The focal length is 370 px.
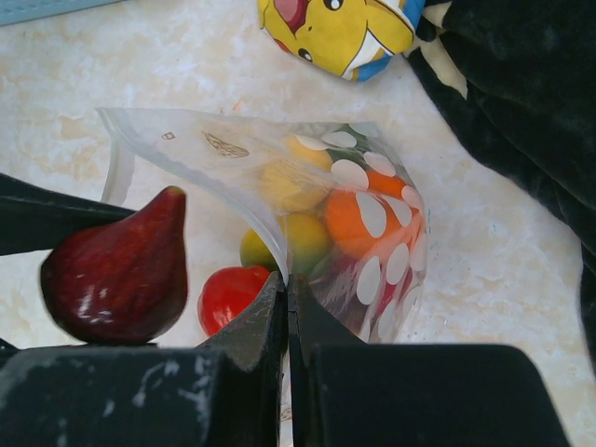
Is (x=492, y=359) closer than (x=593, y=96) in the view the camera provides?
Yes

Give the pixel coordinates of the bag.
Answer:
(372,234)

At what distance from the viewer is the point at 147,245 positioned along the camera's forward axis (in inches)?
4.99

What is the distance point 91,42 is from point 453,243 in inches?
18.34

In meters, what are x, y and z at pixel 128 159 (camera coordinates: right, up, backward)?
(-0.190, 0.075, -0.406)

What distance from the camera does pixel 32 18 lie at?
424 millimetres

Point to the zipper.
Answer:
(270, 229)

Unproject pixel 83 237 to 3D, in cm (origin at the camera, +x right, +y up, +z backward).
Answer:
(-7.6, -0.4, -12.8)

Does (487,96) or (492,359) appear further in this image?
(487,96)

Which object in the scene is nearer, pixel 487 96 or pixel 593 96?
pixel 593 96

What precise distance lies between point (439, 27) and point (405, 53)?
4.2cm

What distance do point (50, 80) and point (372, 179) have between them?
40.6cm

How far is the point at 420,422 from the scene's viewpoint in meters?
0.030

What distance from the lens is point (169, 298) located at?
13.0cm

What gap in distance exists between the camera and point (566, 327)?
359 mm

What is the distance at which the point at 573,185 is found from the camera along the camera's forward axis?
290mm

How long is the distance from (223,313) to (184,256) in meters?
0.109

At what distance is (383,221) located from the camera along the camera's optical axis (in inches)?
8.52

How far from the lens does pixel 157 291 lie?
12.6 centimetres
